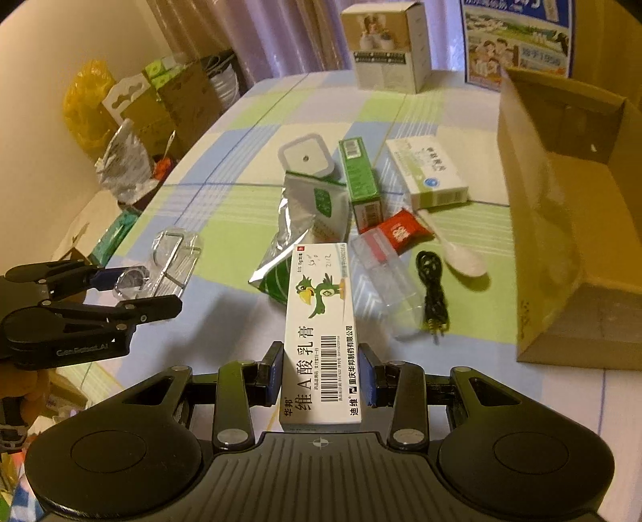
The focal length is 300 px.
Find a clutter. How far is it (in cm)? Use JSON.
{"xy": [433, 182], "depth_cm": 31.5}
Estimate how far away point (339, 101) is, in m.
0.532
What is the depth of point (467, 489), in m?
0.039
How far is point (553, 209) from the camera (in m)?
0.153
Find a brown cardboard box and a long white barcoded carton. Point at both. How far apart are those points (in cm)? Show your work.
Brown cardboard box: pixel (567, 251), depth: about 13.1 cm
Long white barcoded carton: pixel (319, 388), depth: about 12.6 cm
Offset across the image: about 15.8 cm
Depth offset = 13.1 - 12.6 = 0.5 cm
Distance = sqrt(offset across the image^2 + depth offset^2) = sqrt(15.8^2 + 0.5^2) = 15.8 cm
